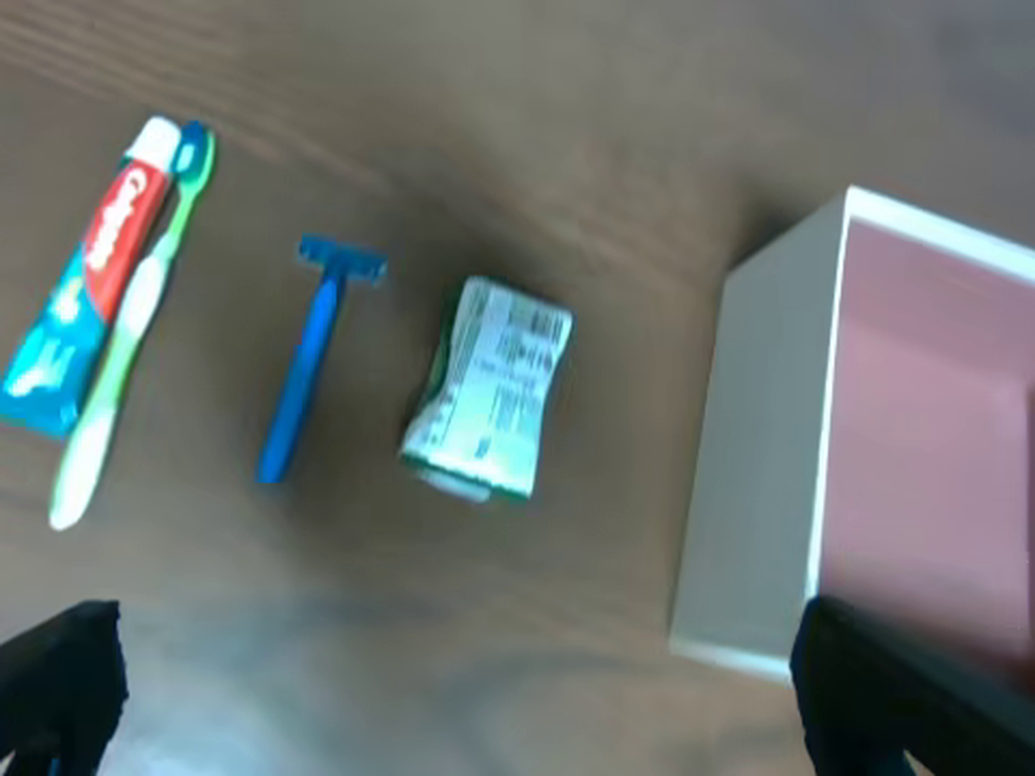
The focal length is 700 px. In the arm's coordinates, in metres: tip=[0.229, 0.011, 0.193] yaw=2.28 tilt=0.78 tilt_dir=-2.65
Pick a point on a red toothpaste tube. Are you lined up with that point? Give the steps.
Red toothpaste tube: at (39, 395)
Spot straight below the gripper: (336, 615)
Error right in the image ≈ -0.125 m
Error up in the image ≈ 0.085 m
Image right, in the arm's axes = (cos(yaw), sin(yaw)) = (cos(2.28), sin(2.28)) = (-0.651, 0.759)
Image up, in the arm's axes = (-sin(yaw), cos(yaw)) = (-0.759, -0.651)
Move = error right × image right + error up × image up = -0.125 × (-0.651, 0.759) + 0.085 × (-0.759, -0.651) = (0.017, -0.150) m
Target = tip + move = (0.229, 0.011) + (0.017, -0.150) = (0.246, -0.139) m
Length of the move = √(0.017² + (-0.150)²) = 0.151 m
Lined up (within 0.02 m)? 0.151 ≥ 0.02, so no
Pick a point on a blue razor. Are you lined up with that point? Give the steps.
Blue razor: at (350, 261)
Spot straight below the gripper: (336, 615)
Error right in the image ≈ -0.002 m
Error up in the image ≈ 0.160 m
Image right, in the arm's axes = (cos(yaw), sin(yaw)) = (cos(2.28), sin(2.28)) = (-0.651, 0.759)
Image up, in the arm's axes = (-sin(yaw), cos(yaw)) = (-0.759, -0.651)
Move = error right × image right + error up × image up = -0.002 × (-0.651, 0.759) + 0.160 × (-0.759, -0.651) = (-0.120, -0.106) m
Target = tip + move = (0.229, 0.011) + (-0.120, -0.106) = (0.109, -0.095) m
Length of the move = √((-0.120)² + (-0.106)²) = 0.160 m
Lined up (within 0.02 m)? 0.160 ≥ 0.02, so no
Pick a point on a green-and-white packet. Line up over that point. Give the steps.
Green-and-white packet: at (471, 445)
Spot straight below the gripper: (336, 615)
Error right in the image ≈ 0.049 m
Error up in the image ≈ 0.068 m
Image right, in the arm's axes = (cos(yaw), sin(yaw)) = (cos(2.28), sin(2.28)) = (-0.651, 0.759)
Image up, in the arm's axes = (-sin(yaw), cos(yaw)) = (-0.759, -0.651)
Move = error right × image right + error up × image up = 0.049 × (-0.651, 0.759) + 0.068 × (-0.759, -0.651) = (-0.084, -0.007) m
Target = tip + move = (0.229, 0.011) + (-0.084, -0.007) = (0.145, 0.004) m
Length of the move = √((-0.084)² + (-0.007)²) = 0.084 m
Lined up before the move (within 0.02 m)? 0.084 ≥ 0.02, so no
